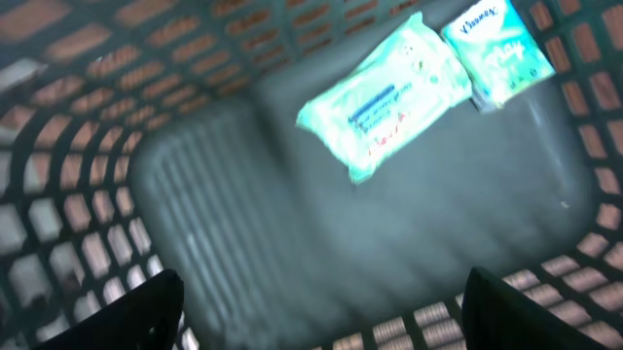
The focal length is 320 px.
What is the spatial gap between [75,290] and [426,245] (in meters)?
0.260

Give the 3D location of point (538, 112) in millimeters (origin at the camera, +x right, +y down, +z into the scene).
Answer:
(187, -53, 259)

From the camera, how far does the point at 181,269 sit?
28.3cm

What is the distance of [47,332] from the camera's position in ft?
0.575

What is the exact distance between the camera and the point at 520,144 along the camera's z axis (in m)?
0.264

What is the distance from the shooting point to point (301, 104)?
0.274m

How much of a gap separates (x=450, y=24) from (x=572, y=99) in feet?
0.355

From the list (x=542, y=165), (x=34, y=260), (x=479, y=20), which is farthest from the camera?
(x=542, y=165)

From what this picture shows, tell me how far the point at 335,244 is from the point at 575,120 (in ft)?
0.700

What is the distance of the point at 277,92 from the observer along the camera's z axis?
274 millimetres

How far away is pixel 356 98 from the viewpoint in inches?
9.67

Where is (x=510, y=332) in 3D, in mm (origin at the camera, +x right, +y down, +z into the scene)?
(45, 35, 70)

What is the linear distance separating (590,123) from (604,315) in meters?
0.133

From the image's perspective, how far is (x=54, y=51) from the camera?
142mm

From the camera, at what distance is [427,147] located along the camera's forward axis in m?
0.269

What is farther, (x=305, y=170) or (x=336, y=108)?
(x=305, y=170)

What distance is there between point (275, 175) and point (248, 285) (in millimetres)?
102

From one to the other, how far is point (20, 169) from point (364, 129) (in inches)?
8.66

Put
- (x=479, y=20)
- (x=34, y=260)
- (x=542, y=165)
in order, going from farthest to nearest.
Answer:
(x=542, y=165)
(x=479, y=20)
(x=34, y=260)

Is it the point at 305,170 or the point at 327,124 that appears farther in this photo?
the point at 305,170

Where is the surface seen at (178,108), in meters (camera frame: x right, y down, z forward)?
(-0.106, -0.053, 0.249)

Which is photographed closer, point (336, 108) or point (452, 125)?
point (336, 108)

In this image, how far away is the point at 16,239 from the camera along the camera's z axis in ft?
0.581
